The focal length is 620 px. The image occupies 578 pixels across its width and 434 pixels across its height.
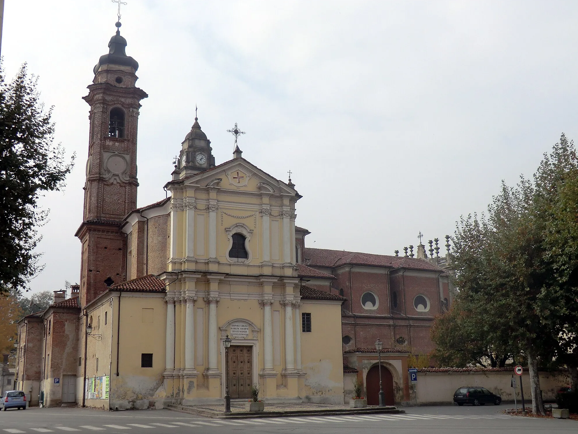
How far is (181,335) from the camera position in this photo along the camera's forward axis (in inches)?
1329

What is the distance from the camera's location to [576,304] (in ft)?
88.0

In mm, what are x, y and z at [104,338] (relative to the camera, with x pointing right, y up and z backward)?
(-10258, -6766, -34159)

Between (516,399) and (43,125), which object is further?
(516,399)

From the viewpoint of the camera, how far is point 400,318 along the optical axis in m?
53.0

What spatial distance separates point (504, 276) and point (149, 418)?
1677 cm

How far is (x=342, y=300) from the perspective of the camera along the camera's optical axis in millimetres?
37669

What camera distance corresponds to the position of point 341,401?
36.4m

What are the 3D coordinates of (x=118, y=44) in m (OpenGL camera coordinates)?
(-12.86, 13.00, -46.39)

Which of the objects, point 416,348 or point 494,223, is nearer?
point 494,223

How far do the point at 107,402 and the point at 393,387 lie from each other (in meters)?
16.3

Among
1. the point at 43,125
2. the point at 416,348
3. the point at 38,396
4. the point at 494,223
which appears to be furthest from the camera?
the point at 416,348

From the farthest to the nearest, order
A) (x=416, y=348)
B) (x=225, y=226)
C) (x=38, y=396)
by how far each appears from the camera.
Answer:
1. (x=416, y=348)
2. (x=38, y=396)
3. (x=225, y=226)

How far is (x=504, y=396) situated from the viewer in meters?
38.9

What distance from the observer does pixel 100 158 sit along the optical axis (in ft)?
141

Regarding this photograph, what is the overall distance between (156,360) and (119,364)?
2017mm

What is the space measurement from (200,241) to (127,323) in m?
6.03

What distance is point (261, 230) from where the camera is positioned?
3693cm

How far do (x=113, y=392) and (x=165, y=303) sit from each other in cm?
541

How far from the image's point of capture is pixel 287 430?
1961 centimetres

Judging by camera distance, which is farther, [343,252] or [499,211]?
[343,252]

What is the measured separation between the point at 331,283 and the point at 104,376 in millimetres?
23077

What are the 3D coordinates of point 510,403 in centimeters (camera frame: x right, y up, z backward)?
(1379, -1163, -3833)
